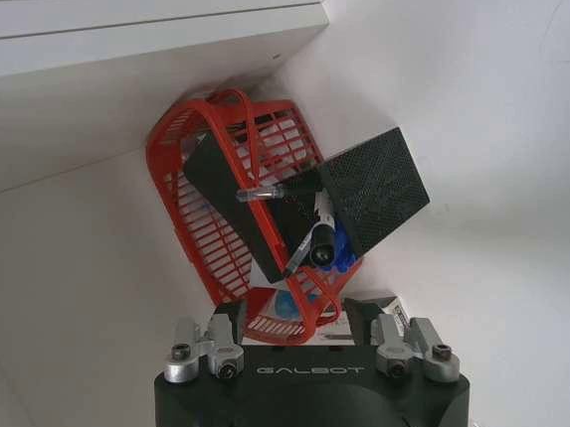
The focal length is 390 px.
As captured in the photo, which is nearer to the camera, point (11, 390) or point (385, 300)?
point (11, 390)

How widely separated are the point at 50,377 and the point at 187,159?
10.15 inches

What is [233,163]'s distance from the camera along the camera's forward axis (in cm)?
31.1

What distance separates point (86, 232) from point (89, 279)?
0.159 ft

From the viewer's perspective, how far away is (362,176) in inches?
11.17

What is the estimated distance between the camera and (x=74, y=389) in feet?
1.196

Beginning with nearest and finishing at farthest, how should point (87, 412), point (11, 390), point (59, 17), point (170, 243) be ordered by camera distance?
point (59, 17), point (11, 390), point (87, 412), point (170, 243)

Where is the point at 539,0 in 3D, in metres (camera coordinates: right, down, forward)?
(0.146, -0.123, 0.227)

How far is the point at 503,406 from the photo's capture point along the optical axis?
35.4cm

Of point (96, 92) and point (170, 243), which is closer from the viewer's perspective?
point (96, 92)

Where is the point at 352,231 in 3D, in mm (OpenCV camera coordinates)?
(45, 13, 265)

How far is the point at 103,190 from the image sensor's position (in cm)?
41.6

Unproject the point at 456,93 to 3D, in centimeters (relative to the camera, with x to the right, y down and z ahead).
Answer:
(12.2, -8.5, 27.9)

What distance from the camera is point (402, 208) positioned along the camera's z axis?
0.301m

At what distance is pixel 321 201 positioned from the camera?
0.271 metres

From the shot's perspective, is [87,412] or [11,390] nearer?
[11,390]

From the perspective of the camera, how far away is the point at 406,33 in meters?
0.288

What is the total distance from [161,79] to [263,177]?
11.4 centimetres

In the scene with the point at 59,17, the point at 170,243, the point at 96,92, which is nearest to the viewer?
the point at 59,17

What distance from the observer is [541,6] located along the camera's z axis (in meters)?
0.227

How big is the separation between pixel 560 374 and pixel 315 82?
12.54 inches

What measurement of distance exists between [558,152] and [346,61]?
0.174 metres

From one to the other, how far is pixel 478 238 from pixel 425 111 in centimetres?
10.9
